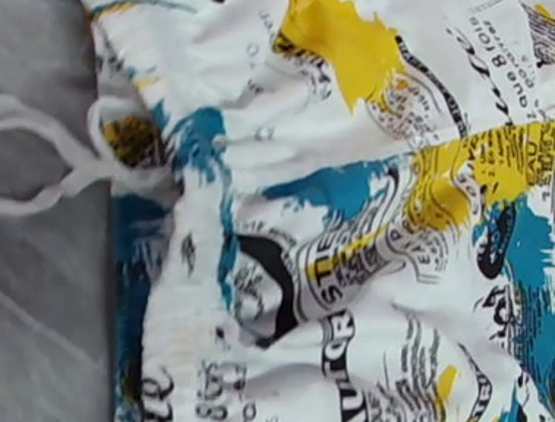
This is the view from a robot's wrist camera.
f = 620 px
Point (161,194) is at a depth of 21.7 centimetres.
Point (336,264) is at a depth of 24.5 centimetres.
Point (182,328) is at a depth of 20.1 centimetres.
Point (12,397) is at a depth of 18.7 centimetres.
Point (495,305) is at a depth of 31.5 centimetres.
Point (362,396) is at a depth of 21.8 centimetres.
